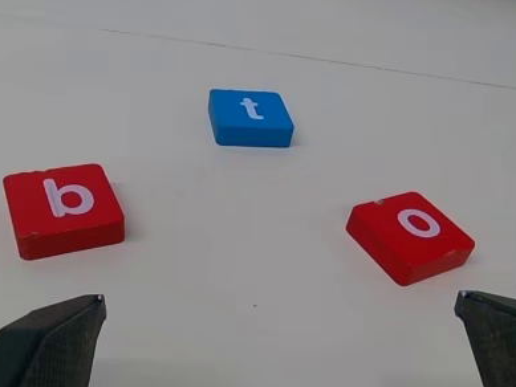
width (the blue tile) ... 0.03 m
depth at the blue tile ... 0.22 m
